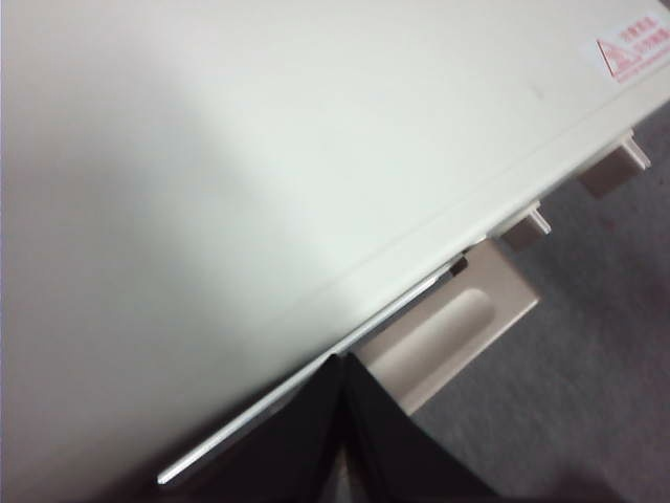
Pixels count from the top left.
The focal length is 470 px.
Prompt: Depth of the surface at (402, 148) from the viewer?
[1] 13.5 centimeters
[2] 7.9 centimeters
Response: [1] 13.5 centimeters

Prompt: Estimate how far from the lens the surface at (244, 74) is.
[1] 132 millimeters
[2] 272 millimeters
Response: [1] 132 millimeters

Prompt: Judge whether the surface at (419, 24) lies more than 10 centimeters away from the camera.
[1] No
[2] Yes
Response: [2] Yes

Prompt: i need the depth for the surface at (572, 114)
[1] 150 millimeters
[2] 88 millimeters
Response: [1] 150 millimeters

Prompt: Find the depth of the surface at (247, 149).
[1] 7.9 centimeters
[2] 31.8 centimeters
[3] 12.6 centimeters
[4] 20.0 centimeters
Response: [3] 12.6 centimeters

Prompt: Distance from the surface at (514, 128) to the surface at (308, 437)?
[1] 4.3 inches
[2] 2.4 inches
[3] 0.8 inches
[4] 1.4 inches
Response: [1] 4.3 inches

